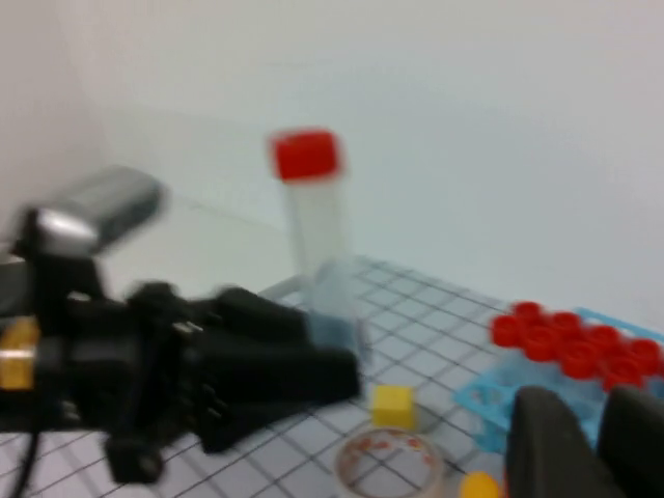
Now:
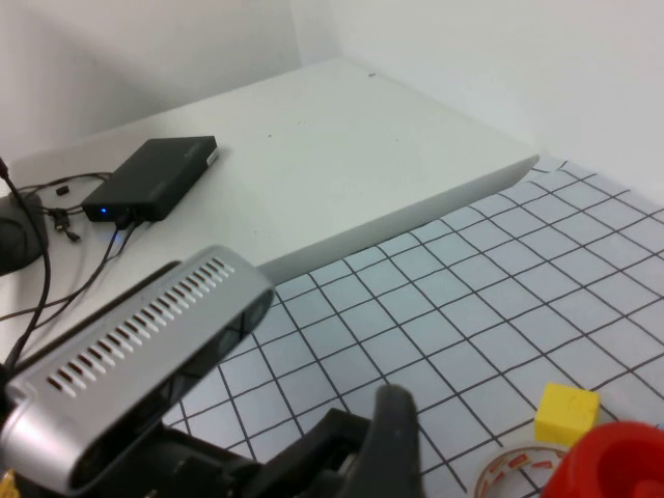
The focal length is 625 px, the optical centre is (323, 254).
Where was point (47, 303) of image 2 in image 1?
out of view
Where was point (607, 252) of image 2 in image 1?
[404, 311]
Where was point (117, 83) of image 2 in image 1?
out of view
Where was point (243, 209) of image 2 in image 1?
hidden
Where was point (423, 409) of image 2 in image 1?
[288, 429]
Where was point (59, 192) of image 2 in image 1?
out of view
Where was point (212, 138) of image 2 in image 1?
hidden
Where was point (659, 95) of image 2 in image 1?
[422, 199]
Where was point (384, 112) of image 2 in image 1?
[218, 233]
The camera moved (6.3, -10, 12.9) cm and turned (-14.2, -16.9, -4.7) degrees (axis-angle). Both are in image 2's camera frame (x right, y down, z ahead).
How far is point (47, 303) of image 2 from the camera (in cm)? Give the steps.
Same point in image 1: out of view, so can't triangulate
Depth by eye ≈ 66.4 cm
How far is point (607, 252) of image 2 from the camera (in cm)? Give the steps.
Same point in image 1: (404, 311)
Lens distortion: small
Corrected for the turn = (404, 311) rotated by (14.2, 16.9, 4.7) degrees = (608, 168)
Disparity in y = 168 − 252 = -84 px
Pixels from centre = 168 − 254 = -86 px
Depth = (focal length × move down − pixels from centre × move ahead) ÷ disparity = (625 × (-10) − (-86) × 12.9) ÷ (-84) = (-6250 − (-1109.4)) ÷ (-84) = -5140.6 ÷ (-84) = 61.2 cm
